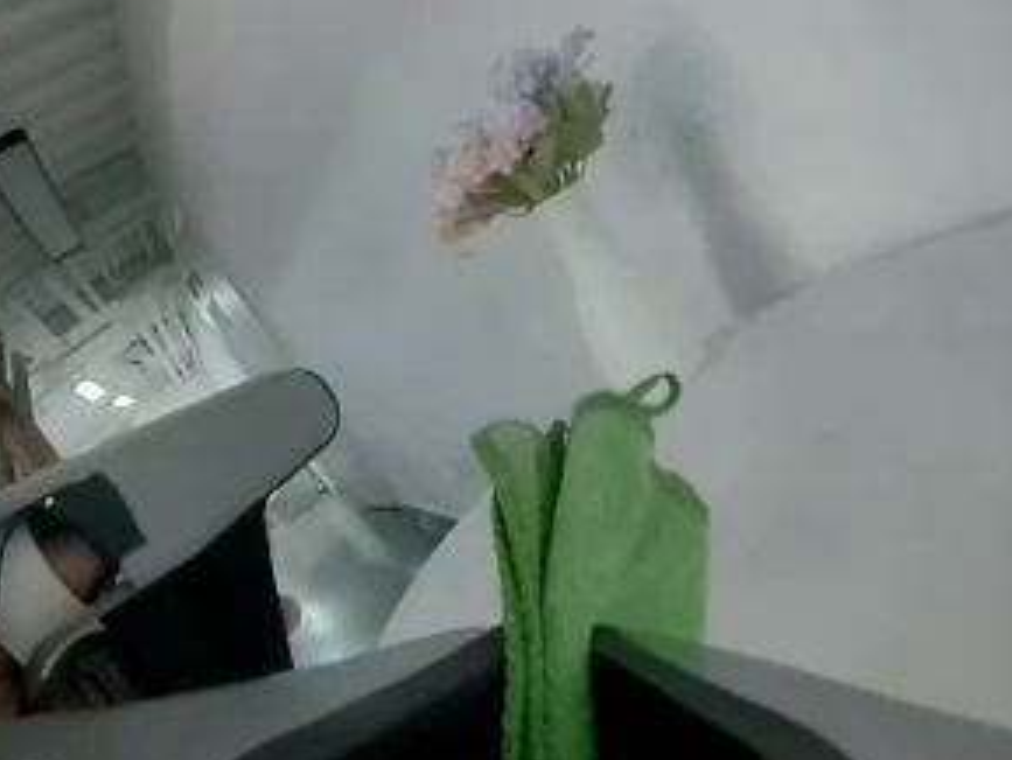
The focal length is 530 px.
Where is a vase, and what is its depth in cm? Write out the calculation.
Pixel: (628, 341)
Edge pixels: (543, 203), (653, 373)
Size in pixels = √((653 - 543)² + (373 - 203)²) = 202 px
Actual size ≈ 17.7 cm
Distance = focal length · actual size / size in pixels = 530 · 17.7 / 202 = 46.4 cm
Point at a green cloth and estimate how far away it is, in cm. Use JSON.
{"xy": [597, 534], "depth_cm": 10.6}
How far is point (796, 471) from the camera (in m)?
0.299
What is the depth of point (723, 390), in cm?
42.7
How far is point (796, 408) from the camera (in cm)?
34.7
